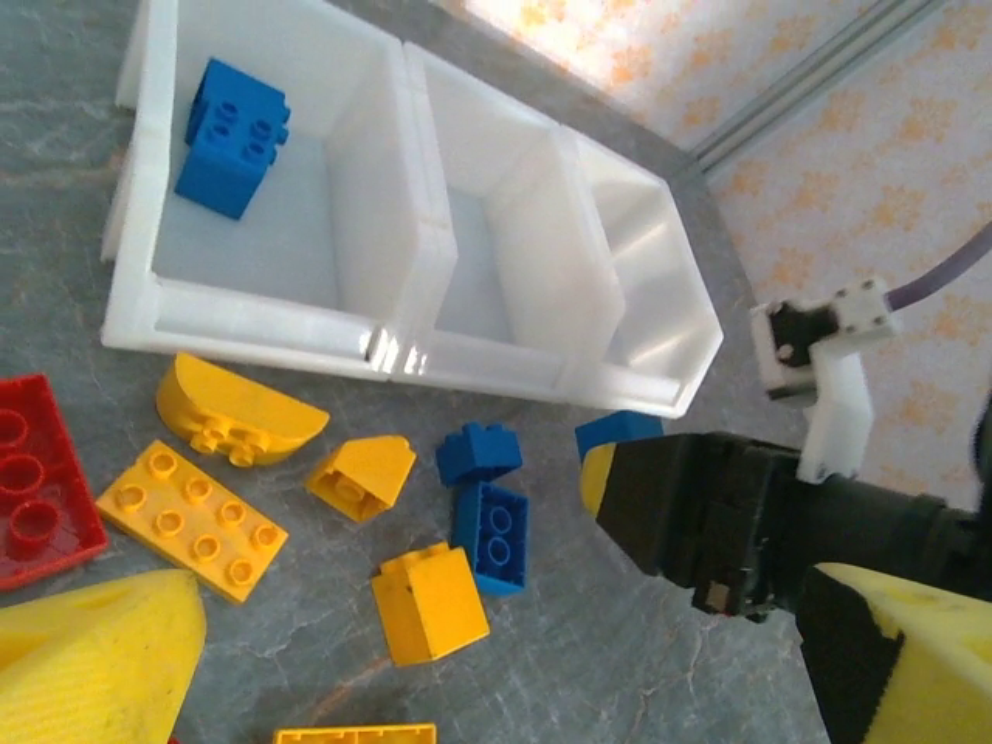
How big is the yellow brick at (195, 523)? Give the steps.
Physical span ≈ 6.3 cm
Edges: (124, 473), (263, 572)
Span in pixels = √((263 − 124)² + (572 − 473)²) = 171 px
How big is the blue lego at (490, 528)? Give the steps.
Physical span ≈ 5.3 cm
Edges: (488, 594), (492, 484)
Span in pixels = √((492 − 488)² + (594 − 484)²) = 110 px
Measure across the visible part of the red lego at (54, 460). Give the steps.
Physical span ≈ 5.8 cm
Edges: (54, 396), (54, 572)
Span in pixels = 572 − 396 = 176 px
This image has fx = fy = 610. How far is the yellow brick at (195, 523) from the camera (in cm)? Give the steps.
Depth = focal length × physical span / span in pixels = 610 × 6.3 / 171 = 22.5 cm
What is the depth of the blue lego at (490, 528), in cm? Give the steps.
Depth = focal length × physical span / span in pixels = 610 × 5.3 / 110 = 29.4 cm
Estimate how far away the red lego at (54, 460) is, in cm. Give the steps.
Depth = focal length × physical span / span in pixels = 610 × 5.8 / 176 = 20.1 cm
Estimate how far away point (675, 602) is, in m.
0.39
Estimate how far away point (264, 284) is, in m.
0.30
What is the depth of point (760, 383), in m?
0.62
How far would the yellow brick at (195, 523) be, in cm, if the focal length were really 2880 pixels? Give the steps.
Depth = focal length × physical span / span in pixels = 2880 × 6.3 / 171 = 106.1 cm
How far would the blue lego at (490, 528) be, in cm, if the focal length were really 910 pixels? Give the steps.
Depth = focal length × physical span / span in pixels = 910 × 5.3 / 110 = 43.8 cm
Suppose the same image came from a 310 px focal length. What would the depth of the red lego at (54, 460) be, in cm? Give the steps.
Depth = focal length × physical span / span in pixels = 310 × 5.8 / 176 = 10.2 cm
